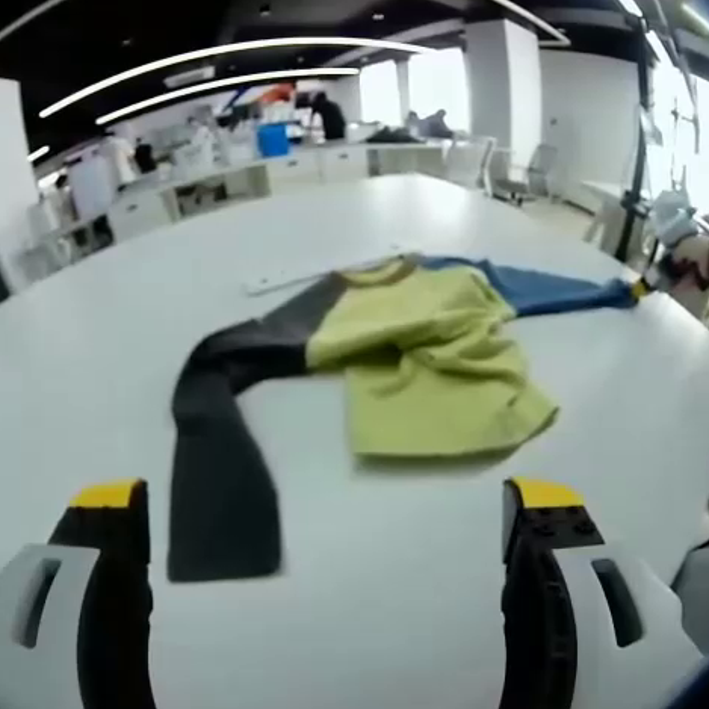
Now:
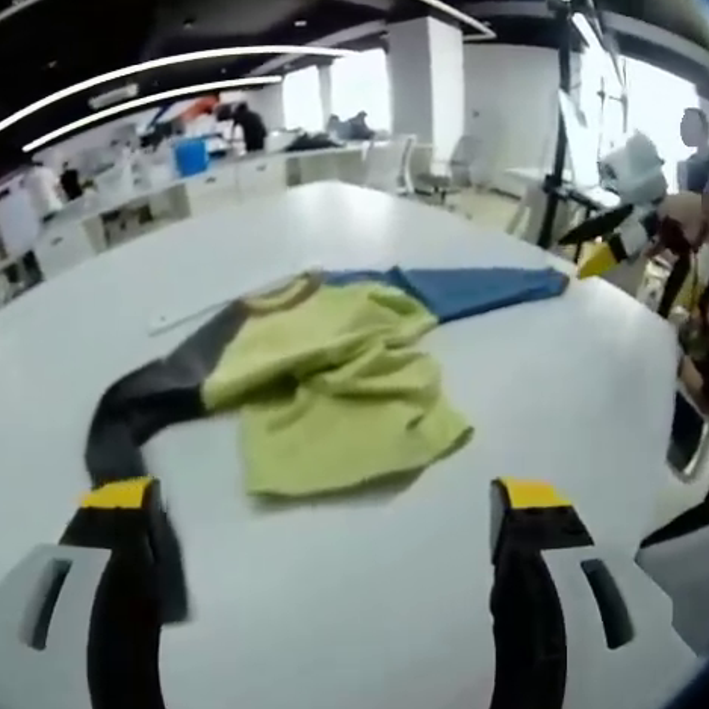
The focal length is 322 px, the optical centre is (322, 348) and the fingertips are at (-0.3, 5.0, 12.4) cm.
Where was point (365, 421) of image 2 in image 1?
[467, 396]
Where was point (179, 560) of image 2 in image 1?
[276, 512]
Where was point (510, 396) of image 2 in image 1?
[587, 391]
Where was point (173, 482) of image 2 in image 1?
[271, 435]
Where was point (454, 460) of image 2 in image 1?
[539, 440]
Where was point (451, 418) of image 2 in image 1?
[541, 402]
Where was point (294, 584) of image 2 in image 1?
[391, 545]
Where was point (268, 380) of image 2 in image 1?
[373, 346]
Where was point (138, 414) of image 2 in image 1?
[235, 366]
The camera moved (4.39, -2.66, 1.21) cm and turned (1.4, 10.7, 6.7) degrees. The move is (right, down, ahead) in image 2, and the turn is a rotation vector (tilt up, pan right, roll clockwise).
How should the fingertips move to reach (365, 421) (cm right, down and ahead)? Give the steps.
Match in image 1: (467, 396)
Lens distortion: too large to triangulate
Estimated depth: about 27.3 cm
Right of the camera = (x - centre x) * depth / focal length = (365 - 322) * 27.3 / 322 = 3.6 cm
Down from the camera = (y - centre y) * depth / focal length = (421 - 348) * 27.3 / 322 = 6.2 cm
From the fingertips = (right, down, depth) - fingertips = (3.6, 6.2, 27.3) - (-0.3, 5.0, 12.4) = (3.9, 1.2, 14.9) cm
Between the fingers? no
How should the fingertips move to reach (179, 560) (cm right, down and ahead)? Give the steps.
Match in image 1: (276, 512)
Lens distortion: too large to triangulate
Estimated depth: about 18.4 cm
Right of the camera: about -10.7 cm
Down from the camera: about 15.8 cm
From the fingertips = (right, down, depth) - fingertips = (-10.7, 15.8, 18.4) - (-0.3, 5.0, 12.4) = (-10.4, 10.8, 6.0) cm
Between the fingers? no
